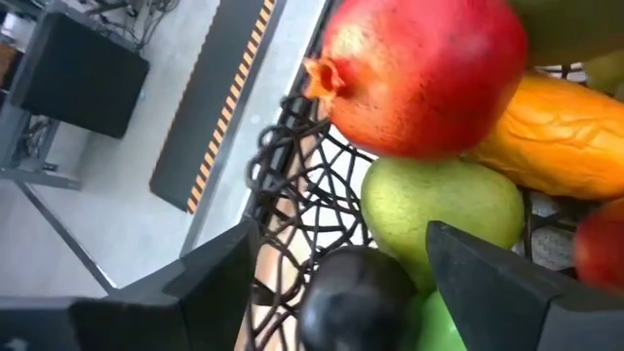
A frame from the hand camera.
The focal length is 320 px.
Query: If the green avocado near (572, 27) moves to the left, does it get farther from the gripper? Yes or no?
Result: no
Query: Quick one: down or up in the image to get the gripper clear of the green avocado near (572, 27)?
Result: down
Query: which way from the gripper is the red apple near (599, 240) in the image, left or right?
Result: right
